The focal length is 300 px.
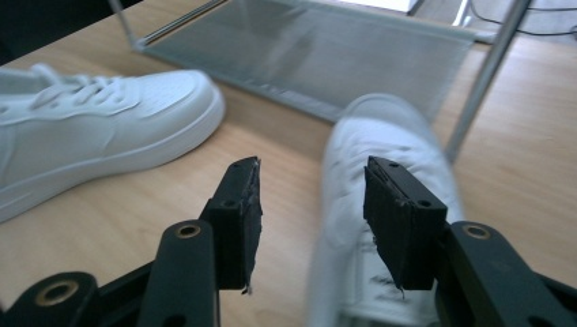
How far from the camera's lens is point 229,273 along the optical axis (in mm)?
76

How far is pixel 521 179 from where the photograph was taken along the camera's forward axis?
268mm

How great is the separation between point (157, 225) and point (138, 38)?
0.360 m

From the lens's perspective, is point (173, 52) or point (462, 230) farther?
point (173, 52)

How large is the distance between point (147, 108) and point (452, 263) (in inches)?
11.02

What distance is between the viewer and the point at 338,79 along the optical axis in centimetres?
37.7

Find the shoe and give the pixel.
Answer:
[347,203]

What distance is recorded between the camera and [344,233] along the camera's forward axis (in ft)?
0.553

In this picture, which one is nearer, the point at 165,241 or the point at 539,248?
the point at 165,241

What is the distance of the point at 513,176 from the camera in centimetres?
27.0

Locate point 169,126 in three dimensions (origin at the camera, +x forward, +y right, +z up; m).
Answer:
(0.286, -0.115, 0.036)

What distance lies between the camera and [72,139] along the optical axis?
0.258 metres

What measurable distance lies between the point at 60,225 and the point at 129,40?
12.46 inches

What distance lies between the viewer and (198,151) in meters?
0.316

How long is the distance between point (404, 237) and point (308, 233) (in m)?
0.179

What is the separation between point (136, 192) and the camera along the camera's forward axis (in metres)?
0.287

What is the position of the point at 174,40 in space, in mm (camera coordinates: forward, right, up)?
(475, -183, 198)

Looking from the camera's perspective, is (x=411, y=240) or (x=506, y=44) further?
(x=506, y=44)
